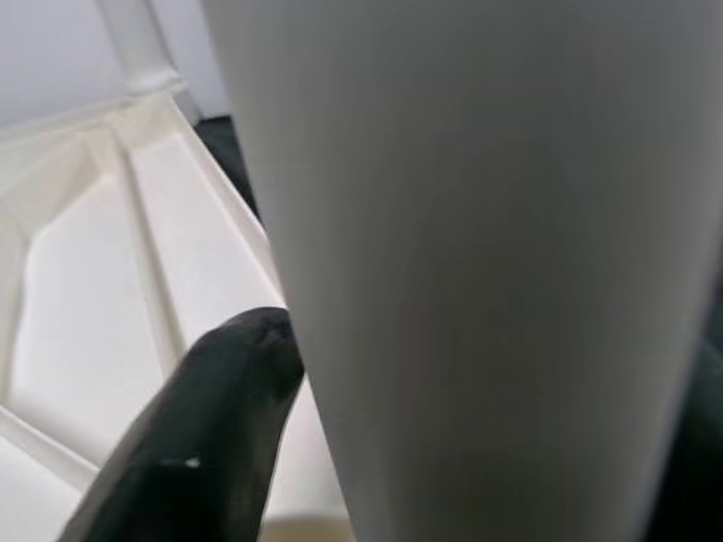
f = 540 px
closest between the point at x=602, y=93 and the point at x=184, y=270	point at x=602, y=93
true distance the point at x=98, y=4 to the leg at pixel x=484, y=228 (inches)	15.4
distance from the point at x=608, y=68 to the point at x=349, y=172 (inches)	1.3
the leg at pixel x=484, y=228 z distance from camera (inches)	2.3
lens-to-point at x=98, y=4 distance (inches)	14.1
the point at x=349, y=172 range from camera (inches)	2.6
